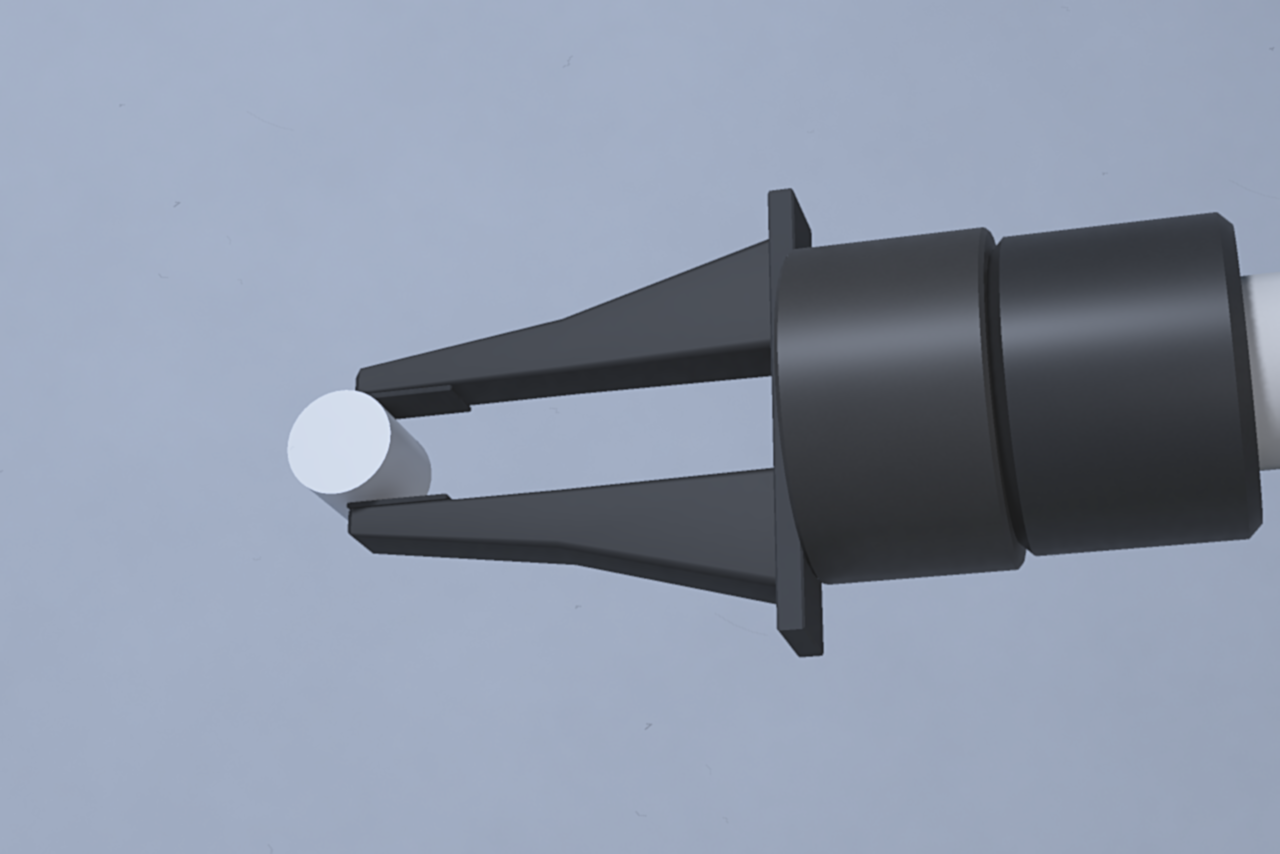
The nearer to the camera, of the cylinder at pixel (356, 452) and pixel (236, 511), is the cylinder at pixel (356, 452).
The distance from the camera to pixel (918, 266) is 45 cm.
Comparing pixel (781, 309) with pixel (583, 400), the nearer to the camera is pixel (781, 309).
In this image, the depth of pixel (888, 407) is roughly 44 cm.
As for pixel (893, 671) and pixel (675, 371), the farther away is pixel (893, 671).
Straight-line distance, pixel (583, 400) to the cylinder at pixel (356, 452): 31 cm.
